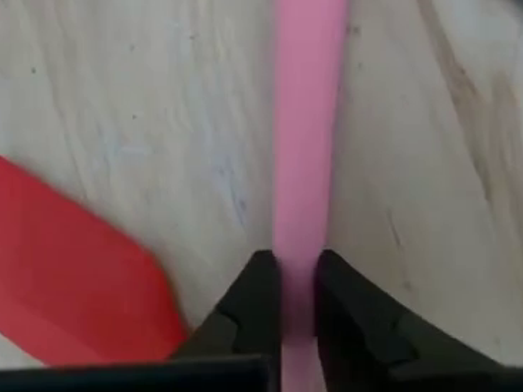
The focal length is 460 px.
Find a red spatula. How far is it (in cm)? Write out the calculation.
Pixel: (54, 275)
Edges: (24, 349), (105, 221)
Size in the image = sqrt((105 - 24)**2 + (349 - 221)**2) = 151 px
True size ~ 3.7 cm
Depth = focal length * true size / size in the image = 460 * 3.7 / 151 = 11.3 cm
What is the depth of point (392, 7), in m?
0.099
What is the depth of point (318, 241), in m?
0.098
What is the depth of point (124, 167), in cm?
10.9
